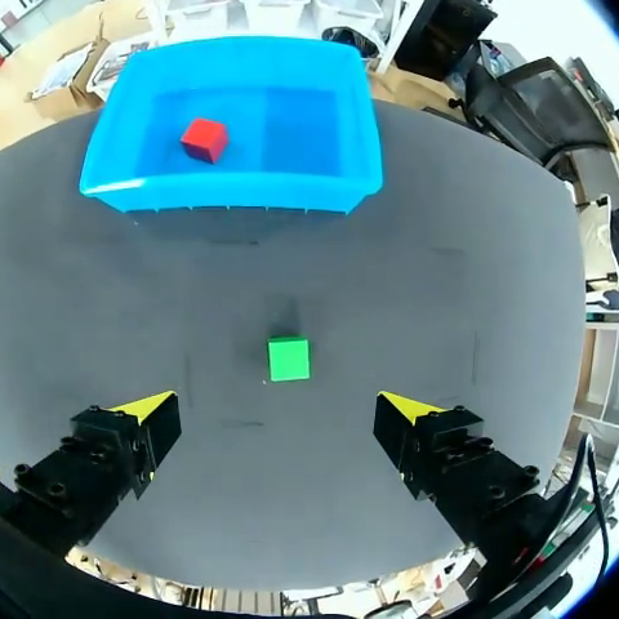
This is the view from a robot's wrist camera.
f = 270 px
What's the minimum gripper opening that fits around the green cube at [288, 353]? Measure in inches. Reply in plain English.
For the green cube at [288, 353], the width is 1.2 inches.
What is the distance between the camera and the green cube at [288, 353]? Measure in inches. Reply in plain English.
The range from the camera to the green cube at [288, 353] is 7.8 inches.
